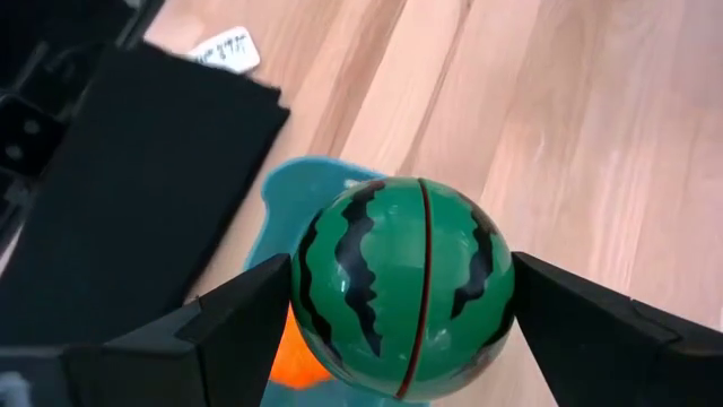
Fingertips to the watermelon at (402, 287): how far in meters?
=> 0.030 m
